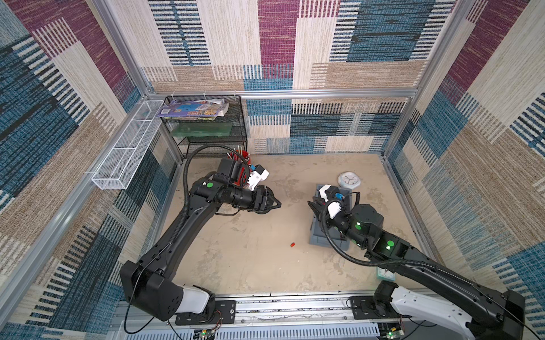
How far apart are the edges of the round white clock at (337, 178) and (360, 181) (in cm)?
11.6
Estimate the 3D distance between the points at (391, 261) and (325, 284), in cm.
37.6
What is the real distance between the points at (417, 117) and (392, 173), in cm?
33.3
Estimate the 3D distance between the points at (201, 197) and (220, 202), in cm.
4.9
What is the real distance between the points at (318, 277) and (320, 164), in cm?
59.9
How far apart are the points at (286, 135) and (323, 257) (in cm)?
64.2
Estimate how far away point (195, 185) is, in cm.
53.3
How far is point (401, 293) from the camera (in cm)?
63.2
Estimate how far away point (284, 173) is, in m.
1.156
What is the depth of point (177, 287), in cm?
47.7
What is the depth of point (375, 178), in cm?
113.5
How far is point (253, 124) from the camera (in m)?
1.111
